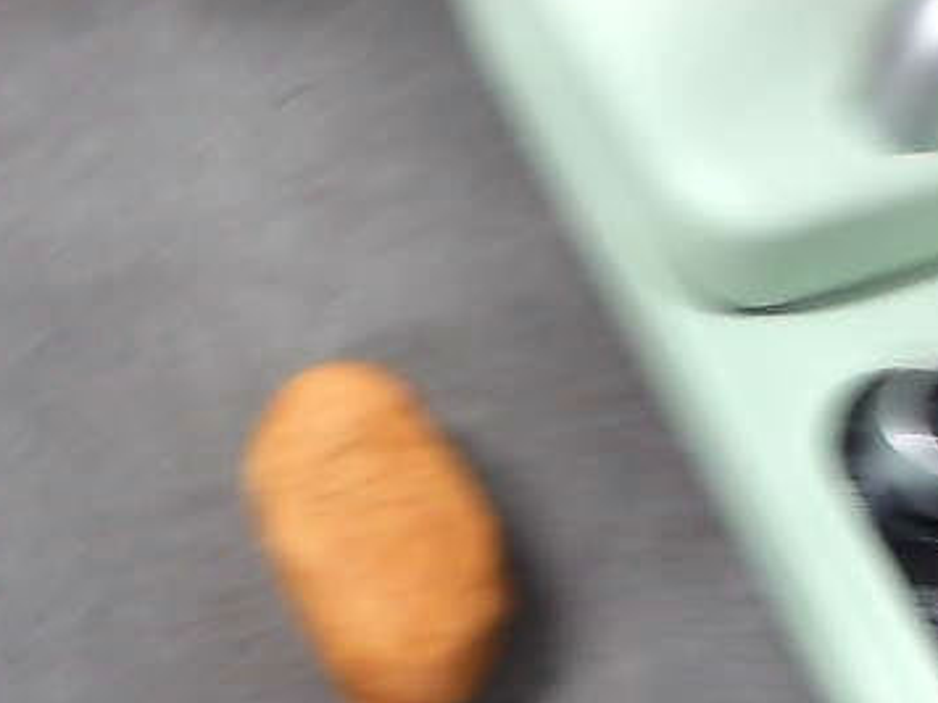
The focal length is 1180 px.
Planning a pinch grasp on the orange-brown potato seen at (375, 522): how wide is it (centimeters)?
5.0 cm

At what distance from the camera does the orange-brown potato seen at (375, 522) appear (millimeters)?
270 mm

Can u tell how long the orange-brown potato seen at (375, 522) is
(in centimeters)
8.8 cm

